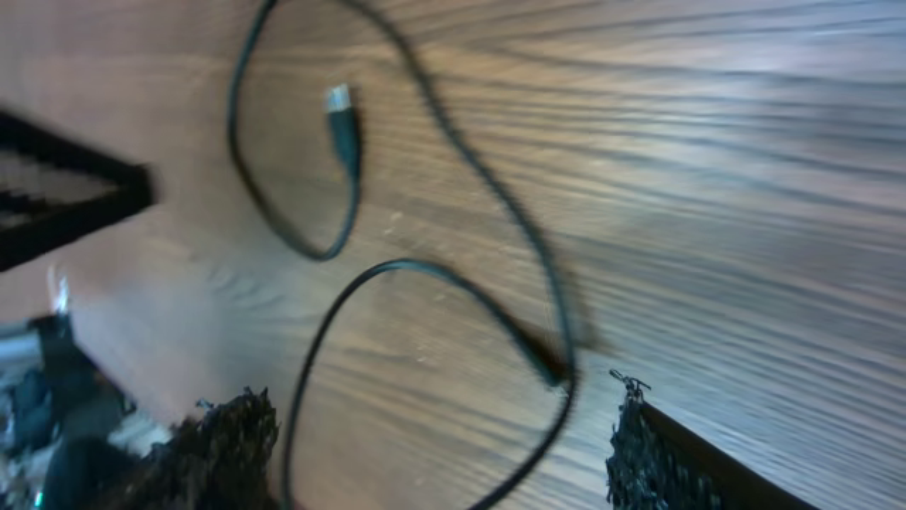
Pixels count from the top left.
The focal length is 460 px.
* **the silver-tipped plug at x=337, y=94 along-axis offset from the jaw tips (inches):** 7.6
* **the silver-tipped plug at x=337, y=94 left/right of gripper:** left
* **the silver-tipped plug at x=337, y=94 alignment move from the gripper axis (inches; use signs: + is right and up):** [-2.5, 1.8]
